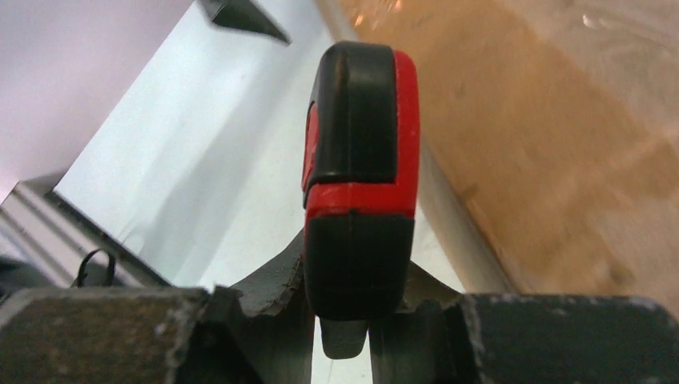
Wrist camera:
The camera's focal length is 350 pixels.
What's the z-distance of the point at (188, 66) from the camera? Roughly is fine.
The depth is 46 centimetres.
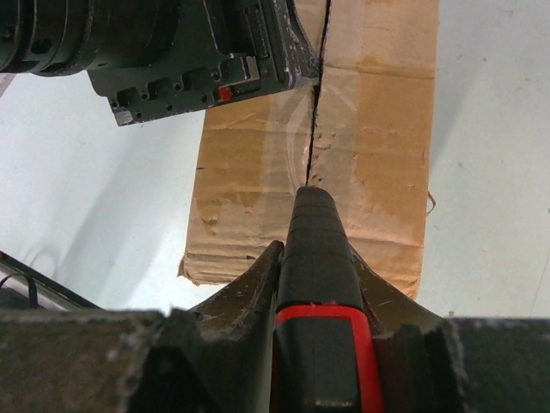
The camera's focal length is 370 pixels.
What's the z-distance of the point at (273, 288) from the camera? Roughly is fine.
The depth is 10 centimetres.
